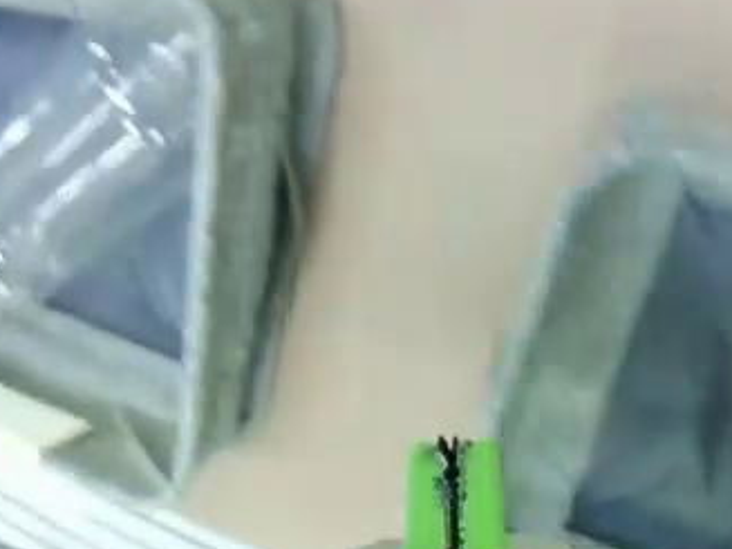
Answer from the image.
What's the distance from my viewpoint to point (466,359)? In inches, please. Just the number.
14.3
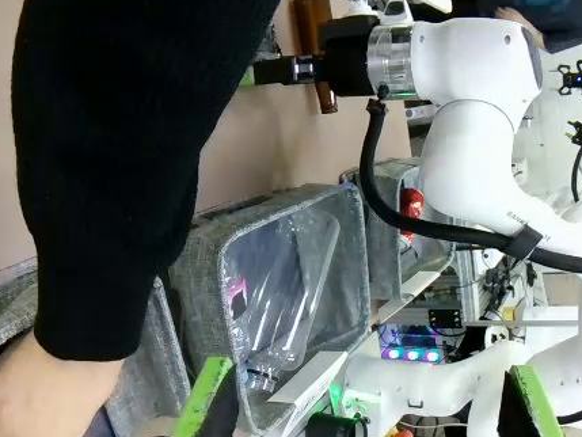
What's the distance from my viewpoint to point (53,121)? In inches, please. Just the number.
7.3
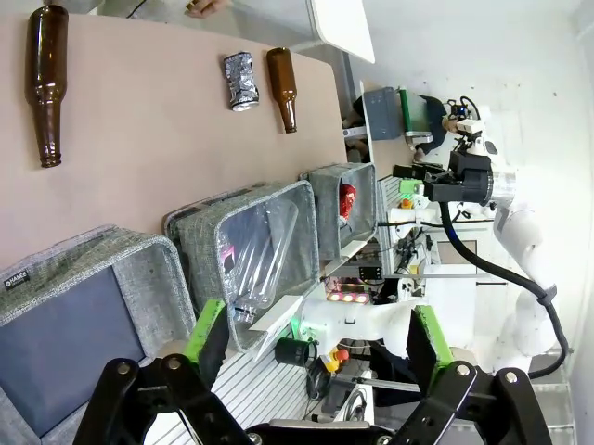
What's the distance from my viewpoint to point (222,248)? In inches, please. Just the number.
22.5
